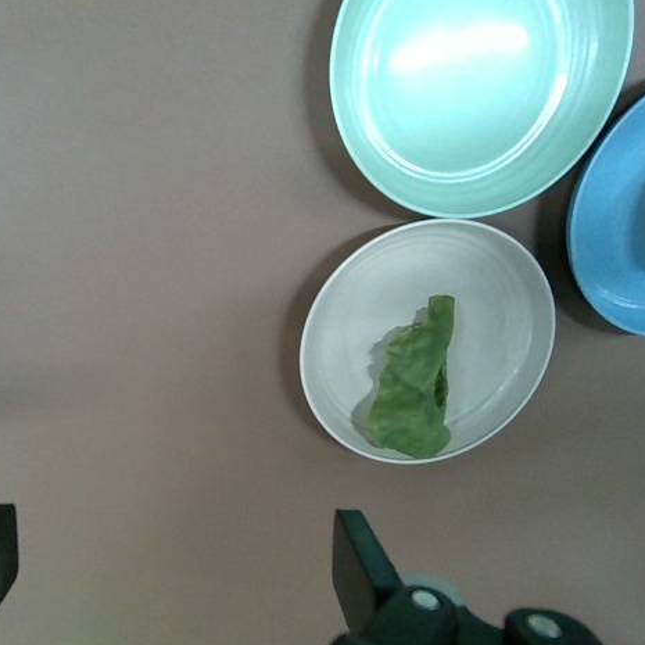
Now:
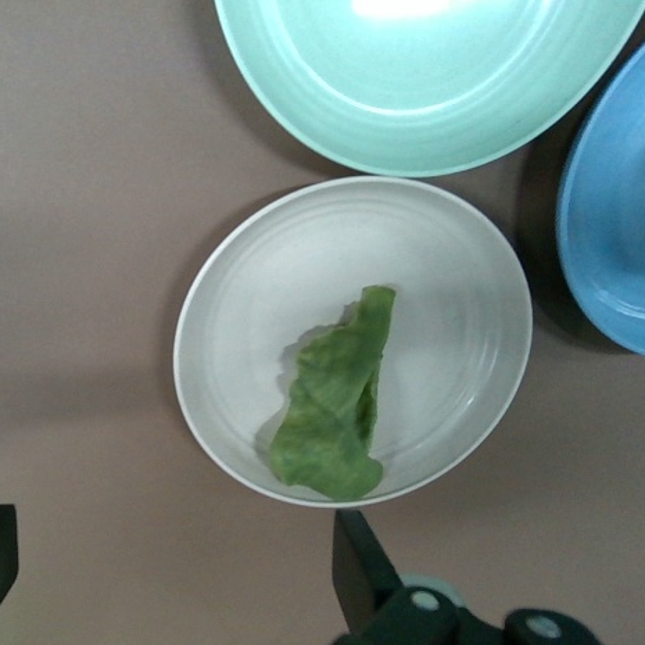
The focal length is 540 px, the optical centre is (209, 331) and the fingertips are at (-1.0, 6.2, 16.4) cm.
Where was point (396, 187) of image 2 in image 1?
[453, 225]
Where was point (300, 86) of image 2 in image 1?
[383, 159]
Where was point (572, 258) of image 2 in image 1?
[580, 268]
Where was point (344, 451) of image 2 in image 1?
[426, 416]
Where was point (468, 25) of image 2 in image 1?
[497, 112]
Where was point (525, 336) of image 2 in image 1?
[550, 326]
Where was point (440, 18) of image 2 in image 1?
[478, 109]
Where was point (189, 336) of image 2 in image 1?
[310, 339]
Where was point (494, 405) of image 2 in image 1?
[530, 380]
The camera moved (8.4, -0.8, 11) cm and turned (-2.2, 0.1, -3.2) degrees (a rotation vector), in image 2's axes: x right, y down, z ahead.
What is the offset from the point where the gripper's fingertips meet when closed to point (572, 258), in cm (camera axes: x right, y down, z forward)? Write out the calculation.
Match in image 1: (580, 268)
Lens distortion: small, but the shift is too small to rely on once the turn is undone
Depth ≈ 28.1 cm
Right of the camera ≈ 19.1 cm
Down from the camera ≈ -3.9 cm
Offset = (right, down, depth) − fingertips = (19.1, -3.9, 28.1) − (-1.0, 6.2, 16.4) = (20.1, -10.1, 11.7) cm
Between the fingers? no
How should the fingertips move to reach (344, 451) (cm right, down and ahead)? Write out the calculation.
Match in image 1: (426, 416)
Lens distortion: small
With the camera's turn undone = (426, 416) rotated by (2.2, -0.1, 3.2) degrees = (419, 407)
Disparity in x = 419 − 344 = 75 px
Pixels from centre = 419 − 209 = 210 px
Depth = (focal length × move right − pixels from centre × move ahead) ÷ disparity = (540 × 8.4 − 210 × 11) ÷ 75 = (4536 − 2310) ÷ 75 = 2226 ÷ 75 = 29.7 cm
Right of the camera = (x − centre x) × depth ÷ focal length = (344 − 209) × 29.7 ÷ 540 = 7.4 cm
Down from the camera = (y − centre y) × depth ÷ focal length = (451 − 331) × 29.7 ÷ 540 = 6.6 cm
Offset = (right, down, depth) − fingertips = (7.4, 6.6, 29.7) − (-1.0, 6.2, 16.4) = (8.4, 0.4, 13.3) cm
Between the fingers? no
